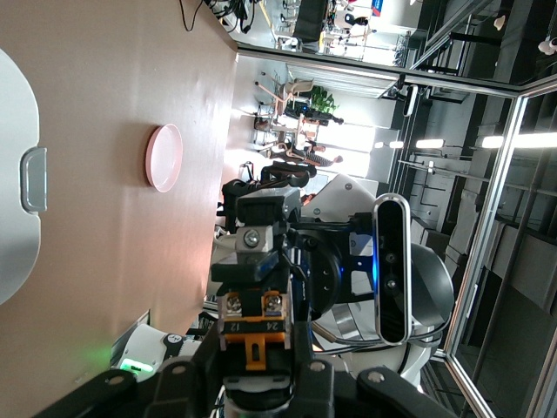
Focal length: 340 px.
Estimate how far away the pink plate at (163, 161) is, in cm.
92.2
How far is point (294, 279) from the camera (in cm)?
18.3
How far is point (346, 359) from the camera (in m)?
0.51
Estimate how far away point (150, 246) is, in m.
0.95
